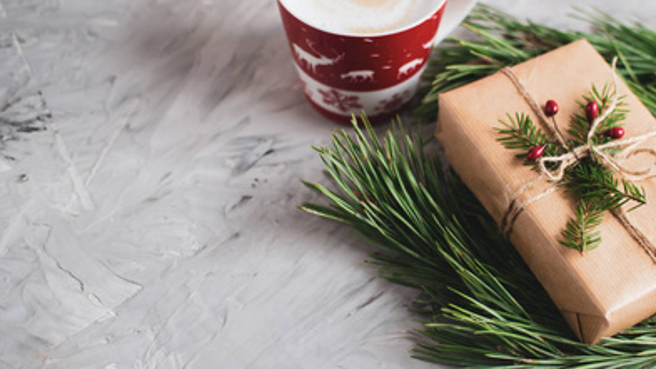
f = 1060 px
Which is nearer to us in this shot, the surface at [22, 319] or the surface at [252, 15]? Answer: surface at [22, 319]
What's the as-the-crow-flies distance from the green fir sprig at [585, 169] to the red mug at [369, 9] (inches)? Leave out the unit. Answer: 5.3
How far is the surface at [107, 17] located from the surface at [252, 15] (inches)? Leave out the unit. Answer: 3.3
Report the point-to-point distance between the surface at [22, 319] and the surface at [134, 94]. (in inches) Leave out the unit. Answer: 5.5
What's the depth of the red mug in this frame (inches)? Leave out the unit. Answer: 21.2
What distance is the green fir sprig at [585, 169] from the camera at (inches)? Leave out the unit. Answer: 19.7
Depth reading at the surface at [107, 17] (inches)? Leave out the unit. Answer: 24.1
